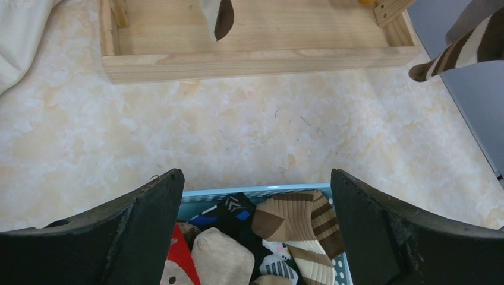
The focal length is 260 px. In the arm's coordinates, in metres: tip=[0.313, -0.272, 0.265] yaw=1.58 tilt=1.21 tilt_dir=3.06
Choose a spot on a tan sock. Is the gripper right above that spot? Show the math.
Tan sock: at (223, 258)
Where the gripper would land: (222, 204)
Error right in the picture ≈ 0.004 m
Error up in the picture ≈ -0.061 m
Picture right, in the arm's axes = (cos(yaw), sin(yaw)) = (cos(1.58), sin(1.58)) = (-0.009, 1.000)
Picture up, in the arm's axes = (-sin(yaw), cos(yaw)) = (-1.000, -0.009)
Move = error right * picture right + error up * picture up = 0.004 * (-0.009, 1.000) + (-0.061) * (-1.000, -0.009) = (0.061, 0.005) m
New position = tip + move = (0.313, -0.272) + (0.061, 0.005) = (0.374, -0.267) m
Length of the move = sqrt(0.061^2 + 0.005^2) = 0.061 m
Lined up (within 0.02 m)? 0.061 >= 0.02, so no
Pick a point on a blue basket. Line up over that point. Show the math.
Blue basket: at (198, 200)
Where the gripper would land: (222, 204)
Error right in the picture ≈ -0.027 m
Error up in the picture ≈ 0.005 m
Picture right, in the arm's axes = (cos(yaw), sin(yaw)) = (cos(1.58), sin(1.58)) = (-0.009, 1.000)
Picture up, in the arm's axes = (-sin(yaw), cos(yaw)) = (-1.000, -0.009)
Move = error right * picture right + error up * picture up = -0.027 * (-0.009, 1.000) + 0.005 * (-1.000, -0.009) = (-0.005, -0.027) m
New position = tip + move = (0.313, -0.272) + (-0.005, -0.027) = (0.308, -0.299) m
Length of the move = sqrt((-0.005)^2 + (-0.027)^2) = 0.027 m
Already lined up (within 0.02 m)? 0.027 >= 0.02, so no
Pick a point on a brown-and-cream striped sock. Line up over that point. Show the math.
Brown-and-cream striped sock: at (295, 221)
Where the gripper would land: (222, 204)
Error right in the picture ≈ 0.099 m
Error up in the picture ≈ -0.019 m
Picture right, in the arm's axes = (cos(yaw), sin(yaw)) = (cos(1.58), sin(1.58)) = (-0.009, 1.000)
Picture up, in the arm's axes = (-sin(yaw), cos(yaw)) = (-1.000, -0.009)
Move = error right * picture right + error up * picture up = 0.099 * (-0.009, 1.000) + (-0.019) * (-1.000, -0.009) = (0.018, 0.099) m
New position = tip + move = (0.313, -0.272) + (0.018, 0.099) = (0.331, -0.173) m
Length of the move = sqrt(0.018^2 + 0.099^2) = 0.101 m
Already lined up (within 0.02 m)? 0.101 >= 0.02, so no
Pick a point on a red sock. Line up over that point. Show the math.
Red sock: at (179, 273)
Where the gripper would land: (222, 204)
Error right in the picture ≈ -0.042 m
Error up in the picture ≈ -0.070 m
Picture right, in the arm's axes = (cos(yaw), sin(yaw)) = (cos(1.58), sin(1.58)) = (-0.009, 1.000)
Picture up, in the arm's axes = (-sin(yaw), cos(yaw)) = (-1.000, -0.009)
Move = error right * picture right + error up * picture up = -0.042 * (-0.009, 1.000) + (-0.070) * (-1.000, -0.009) = (0.070, -0.041) m
New position = tip + move = (0.313, -0.272) + (0.070, -0.041) = (0.383, -0.313) m
Length of the move = sqrt(0.070^2 + (-0.041)^2) = 0.081 m
Already lined up (within 0.02 m)? 0.081 >= 0.02, so no
